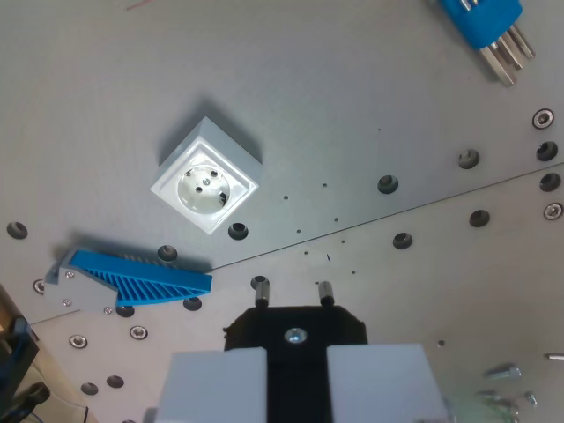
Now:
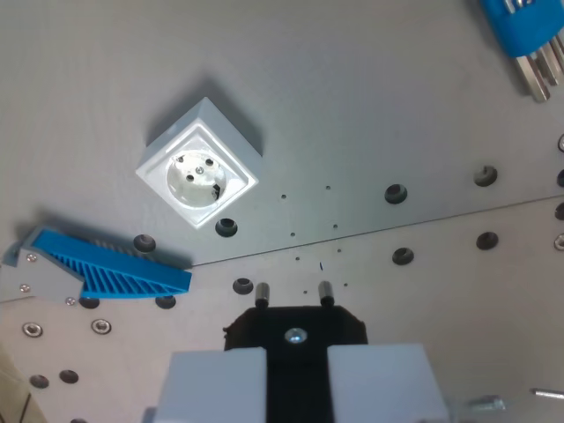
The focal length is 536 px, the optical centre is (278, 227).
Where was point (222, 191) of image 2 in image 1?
[227, 198]
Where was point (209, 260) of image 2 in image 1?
[226, 262]
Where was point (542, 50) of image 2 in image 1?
[501, 40]
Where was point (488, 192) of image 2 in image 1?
[473, 173]
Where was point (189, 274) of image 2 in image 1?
[210, 277]
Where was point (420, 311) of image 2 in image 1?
[427, 291]
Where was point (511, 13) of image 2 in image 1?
[468, 10]
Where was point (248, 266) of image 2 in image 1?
[262, 264]
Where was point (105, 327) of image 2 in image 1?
[142, 333]
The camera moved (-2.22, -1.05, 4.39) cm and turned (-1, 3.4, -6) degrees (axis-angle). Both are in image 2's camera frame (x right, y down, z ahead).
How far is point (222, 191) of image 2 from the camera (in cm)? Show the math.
Match in image 1: (227, 198)
Lens distortion: small
With the camera's turn undone = (227, 198) rotated by (1, -3.4, 6) degrees = (199, 181)
Parallax in x = 199 − 222 = -23 px
Pixels from centre = 199 − 278 = -79 px
Depth = (focal length × move right − pixels from centre × move ahead) ÷ parallax = (536 × (-2.22) − (-79) × 4.39) ÷ (-23) = (-1189.92 − (-346.81)) ÷ (-23) = -843.11 ÷ (-23) = 36.7 cm
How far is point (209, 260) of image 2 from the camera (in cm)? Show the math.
Match in image 1: (226, 262)
Lens distortion: small
With the camera's turn undone = (226, 262) rotated by (1, -3.4, 6) degrees = (191, 246)
Parallax in x = 191 − 209 = -18 px
Pixels from centre = 191 − 278 = -87 px
Depth = (focal length × move right − pixels from centre × move ahead) ÷ parallax = (536 × (-2.22) − (-87) × 4.39) ÷ (-18) = (-1189.92 − (-381.93)) ÷ (-18) = -807.99 ÷ (-18) = 44.9 cm
